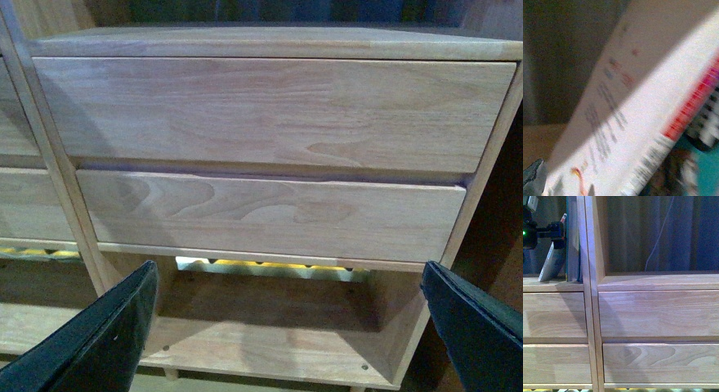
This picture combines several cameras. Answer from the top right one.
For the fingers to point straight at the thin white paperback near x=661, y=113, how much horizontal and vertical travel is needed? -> 1.2 centimeters right and 2.1 centimeters up, roughly.
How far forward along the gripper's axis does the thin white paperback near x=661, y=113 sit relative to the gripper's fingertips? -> About 1.4 centimeters, forward only.
